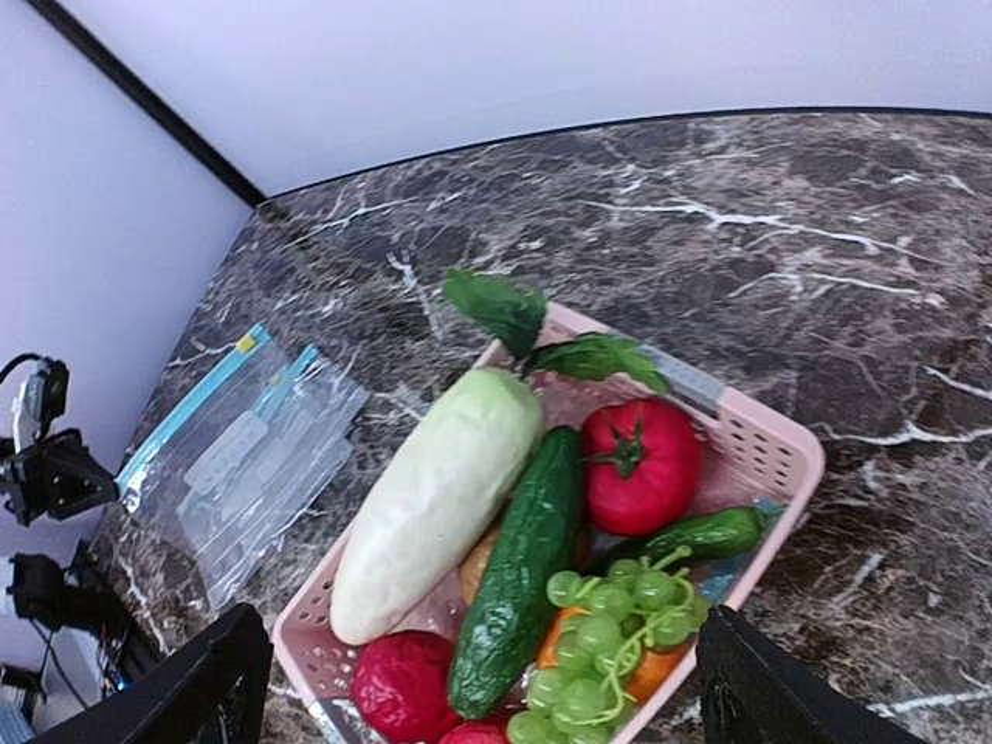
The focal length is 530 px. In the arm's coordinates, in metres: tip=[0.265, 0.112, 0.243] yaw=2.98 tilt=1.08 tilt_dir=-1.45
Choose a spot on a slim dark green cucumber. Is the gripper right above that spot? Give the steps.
Slim dark green cucumber: pixel (512, 616)
Where the gripper would land: (632, 652)
Offset right in the picture: about -0.066 m
Offset up in the picture: about 0.024 m
Picture right, in the arm's axes = (cos(yaw), sin(yaw)) = (cos(2.98), sin(2.98)) = (-0.987, 0.161)
Picture up, in the arm's axes = (-sin(yaw), cos(yaw)) = (-0.161, -0.987)
Move = offset right * picture right + offset up * picture up = -0.066 * (-0.987, 0.161) + 0.024 * (-0.161, -0.987) = (0.061, -0.034) m
New position = tip + move = (0.265, 0.112) + (0.061, -0.034) = (0.326, 0.078) m
Distance to move = sqrt(0.061^2 + (-0.034)^2) = 0.070 m
Lined up (within 0.02 m)? 0.070 >= 0.02, so no
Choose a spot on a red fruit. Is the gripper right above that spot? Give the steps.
Red fruit: pixel (642, 450)
Where the gripper would land: (632, 652)
Offset right in the picture: about 0.006 m
Offset up in the picture: about 0.106 m
Picture right, in the arm's axes = (cos(yaw), sin(yaw)) = (cos(2.98), sin(2.98)) = (-0.987, 0.161)
Picture up, in the arm's axes = (-sin(yaw), cos(yaw)) = (-0.161, -0.987)
Move = offset right * picture right + offset up * picture up = 0.006 * (-0.987, 0.161) + 0.106 * (-0.161, -0.987) = (-0.023, -0.104) m
New position = tip + move = (0.265, 0.112) + (-0.023, -0.104) = (0.242, 0.008) m
Distance to move = sqrt((-0.023)^2 + (-0.104)^2) = 0.107 m
Lined up (within 0.02 m)? 0.107 >= 0.02, so no
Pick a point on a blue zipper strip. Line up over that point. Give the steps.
Blue zipper strip: pixel (233, 363)
Where the gripper would land: (632, 652)
Offset right in the picture: about -0.306 m
Offset up in the picture: about 0.228 m
Picture right, in the arm's axes = (cos(yaw), sin(yaw)) = (cos(2.98), sin(2.98)) = (-0.987, 0.161)
Picture up, in the arm's axes = (-sin(yaw), cos(yaw)) = (-0.161, -0.987)
Move = offset right * picture right + offset up * picture up = -0.306 * (-0.987, 0.161) + 0.228 * (-0.161, -0.987) = (0.265, -0.274) m
New position = tip + move = (0.265, 0.112) + (0.265, -0.274) = (0.530, -0.162) m
Distance to move = sqrt(0.265^2 + (-0.274)^2) = 0.381 m
Already lined up (within 0.02 m)? 0.381 >= 0.02, so no
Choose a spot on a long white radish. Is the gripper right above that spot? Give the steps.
Long white radish: pixel (442, 489)
Where the gripper would land: (632, 652)
Offset right in the picture: about -0.093 m
Offset up in the picture: about 0.090 m
Picture right, in the arm's axes = (cos(yaw), sin(yaw)) = (cos(2.98), sin(2.98)) = (-0.987, 0.161)
Picture up, in the arm's axes = (-sin(yaw), cos(yaw)) = (-0.161, -0.987)
Move = offset right * picture right + offset up * picture up = -0.093 * (-0.987, 0.161) + 0.090 * (-0.161, -0.987) = (0.077, -0.104) m
New position = tip + move = (0.265, 0.112) + (0.077, -0.104) = (0.342, 0.008) m
Distance to move = sqrt(0.077^2 + (-0.104)^2) = 0.129 m
Lined up (within 0.02 m)? 0.129 >= 0.02, so no
